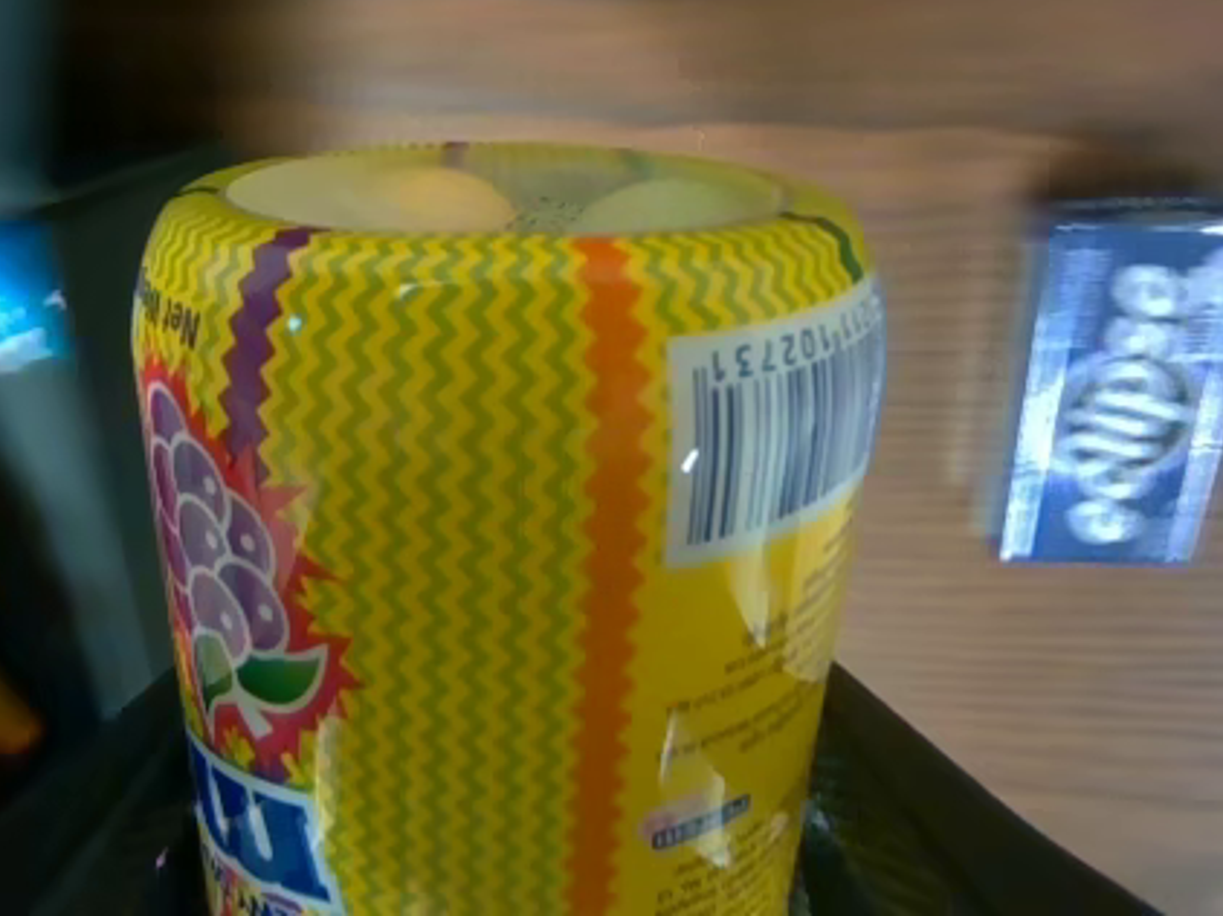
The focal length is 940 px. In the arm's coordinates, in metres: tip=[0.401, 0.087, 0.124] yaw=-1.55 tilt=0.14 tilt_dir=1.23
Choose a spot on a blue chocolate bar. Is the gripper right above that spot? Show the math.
Blue chocolate bar: at (1146, 291)
Where the gripper would land: (565, 324)
Error right in the image ≈ 0.111 m
Error up in the image ≈ 0.020 m
Image right, in the arm's axes = (cos(yaw), sin(yaw)) = (cos(-1.55), sin(-1.55)) = (0.021, -1.000)
Image up, in the arm's axes = (-sin(yaw), cos(yaw)) = (1.000, 0.021)
Move = error right · image right + error up · image up = 0.111 · (0.021, -1.000) + 0.020 · (1.000, 0.021) = (0.022, -0.111) m
Target = tip + move = (0.401, 0.087) + (0.022, -0.111) = (0.423, -0.024) m
Length of the move = √(0.022² + (-0.111)²) = 0.113 m
Lined up (within 0.02 m)? 0.113 ≥ 0.02, so no
